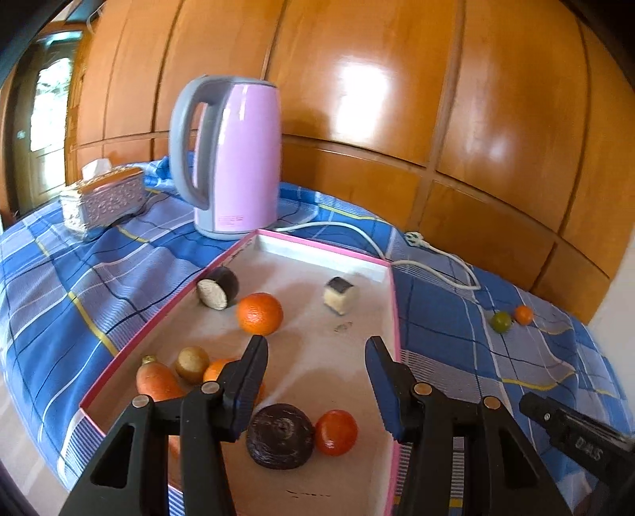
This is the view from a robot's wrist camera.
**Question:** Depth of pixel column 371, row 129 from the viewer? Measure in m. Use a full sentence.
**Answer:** Pixel column 371, row 129 lies at roughly 0.410 metres from the camera.

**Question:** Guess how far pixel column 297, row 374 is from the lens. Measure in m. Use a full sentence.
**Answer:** The distance between the camera and pixel column 297, row 374 comes out to 0.179 metres.

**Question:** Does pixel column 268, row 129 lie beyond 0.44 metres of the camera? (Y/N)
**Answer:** N

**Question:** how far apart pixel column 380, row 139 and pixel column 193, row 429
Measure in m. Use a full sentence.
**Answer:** distance from pixel column 380, row 139 to pixel column 193, row 429 is roughly 0.507 metres

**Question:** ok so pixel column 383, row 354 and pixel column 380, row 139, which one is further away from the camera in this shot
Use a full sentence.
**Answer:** Between pixel column 383, row 354 and pixel column 380, row 139, the more distant from the lens is pixel column 380, row 139.

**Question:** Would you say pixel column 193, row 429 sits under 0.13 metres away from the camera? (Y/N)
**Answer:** Y

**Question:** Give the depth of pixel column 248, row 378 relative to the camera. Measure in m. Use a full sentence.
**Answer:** Along the camera's viewing axis, pixel column 248, row 378 is 0.081 metres out.

